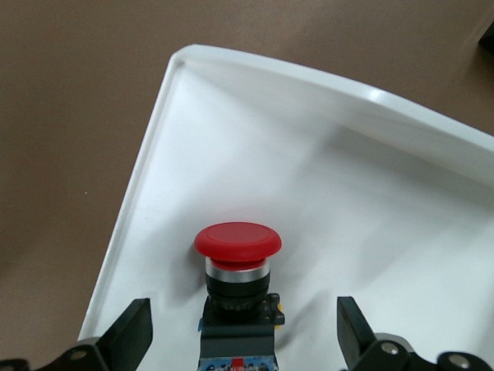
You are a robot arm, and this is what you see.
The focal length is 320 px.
To line the gripper up with the red cap, it should move 0.00 m to the left and 0.04 m up.
